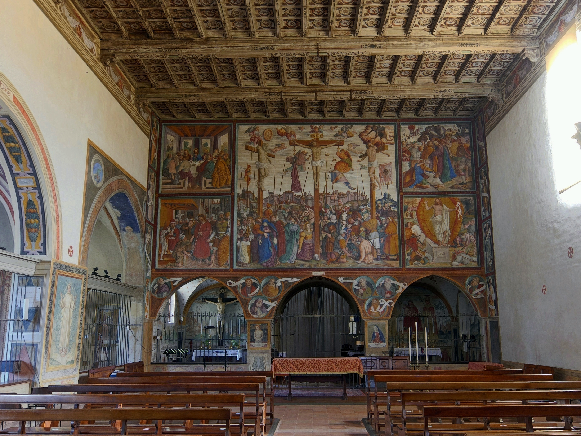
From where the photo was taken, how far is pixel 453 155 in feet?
57.3

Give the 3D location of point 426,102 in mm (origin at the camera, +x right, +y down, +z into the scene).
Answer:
(4029, -3403, 16923)

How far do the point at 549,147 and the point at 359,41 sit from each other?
16.4 feet

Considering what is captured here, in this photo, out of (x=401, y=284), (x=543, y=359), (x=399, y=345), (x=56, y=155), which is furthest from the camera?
(x=399, y=345)

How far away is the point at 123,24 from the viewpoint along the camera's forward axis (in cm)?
1299

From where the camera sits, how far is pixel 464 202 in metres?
17.1

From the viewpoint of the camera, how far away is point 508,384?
7.42 metres

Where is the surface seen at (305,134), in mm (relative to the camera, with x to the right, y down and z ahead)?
(467, -2586, 17914)

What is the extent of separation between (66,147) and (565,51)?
10.2 metres

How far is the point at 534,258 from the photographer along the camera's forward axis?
44.0ft

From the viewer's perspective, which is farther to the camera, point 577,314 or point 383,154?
point 383,154

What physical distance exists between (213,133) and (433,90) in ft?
22.0

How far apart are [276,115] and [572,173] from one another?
922 cm

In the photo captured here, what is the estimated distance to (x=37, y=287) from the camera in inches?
421

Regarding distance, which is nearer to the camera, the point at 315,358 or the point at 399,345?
the point at 315,358

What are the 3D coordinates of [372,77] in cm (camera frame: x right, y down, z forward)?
(227, -385, 1581)

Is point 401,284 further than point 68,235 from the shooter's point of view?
Yes

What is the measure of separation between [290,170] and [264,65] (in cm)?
349

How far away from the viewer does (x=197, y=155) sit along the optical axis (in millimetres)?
17855

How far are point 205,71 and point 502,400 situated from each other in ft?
38.6

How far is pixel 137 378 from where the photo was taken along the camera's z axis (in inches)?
376

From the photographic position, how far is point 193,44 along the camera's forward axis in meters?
13.8

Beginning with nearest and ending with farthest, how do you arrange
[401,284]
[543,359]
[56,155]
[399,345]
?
[56,155] < [543,359] < [401,284] < [399,345]
